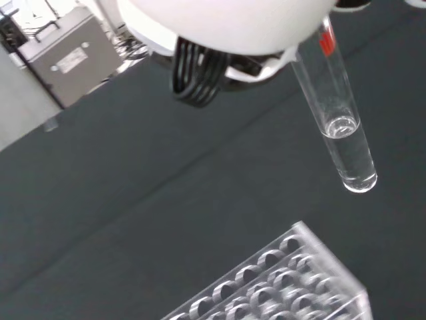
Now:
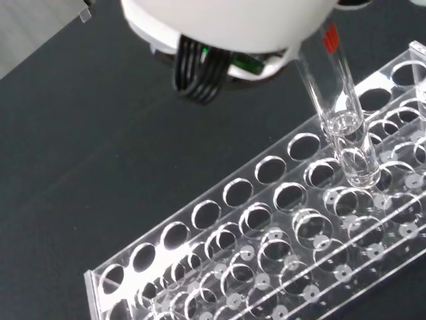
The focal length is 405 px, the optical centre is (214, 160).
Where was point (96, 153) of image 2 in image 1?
[58, 264]
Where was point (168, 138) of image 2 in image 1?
[123, 256]
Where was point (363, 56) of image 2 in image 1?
[274, 204]
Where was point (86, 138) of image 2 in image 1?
[49, 248]
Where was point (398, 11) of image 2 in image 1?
[299, 171]
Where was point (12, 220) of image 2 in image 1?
out of view
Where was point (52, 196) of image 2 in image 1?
[16, 302]
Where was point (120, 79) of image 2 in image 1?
[82, 193]
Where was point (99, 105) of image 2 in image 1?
[62, 217]
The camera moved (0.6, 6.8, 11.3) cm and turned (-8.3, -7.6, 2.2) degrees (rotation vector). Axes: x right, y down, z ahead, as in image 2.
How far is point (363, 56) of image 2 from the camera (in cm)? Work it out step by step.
In image 1: (274, 204)
Lens distortion: small
With the camera's turn undone = (274, 204) rotated by (8.3, 7.6, -2.2) degrees = (331, 142)
Parallax in y = 142 − 56 = 86 px
Pixels from centre = 142 − 160 = -18 px
Depth = (focal length × move down − pixels from centre × move ahead) ÷ parallax = (405 × 6.8 − (-18) × 11.3) ÷ 86 = (2754 − (-203.4)) ÷ 86 = 2957.4 ÷ 86 = 34.4 cm
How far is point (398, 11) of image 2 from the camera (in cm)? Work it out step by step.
In image 1: (299, 171)
Lens distortion: small
With the camera's turn undone = (299, 171) rotated by (8.3, 7.6, -2.2) degrees = (357, 107)
Parallax in y = 107 − 11 = 96 px
Pixels from centre = 107 − 160 = -53 px
Depth = (focal length × move down − pixels from centre × move ahead) ÷ parallax = (405 × 6.8 − (-53) × 11.3) ÷ 96 = (2754 − (-598.9)) ÷ 96 = 3352.9 ÷ 96 = 34.9 cm
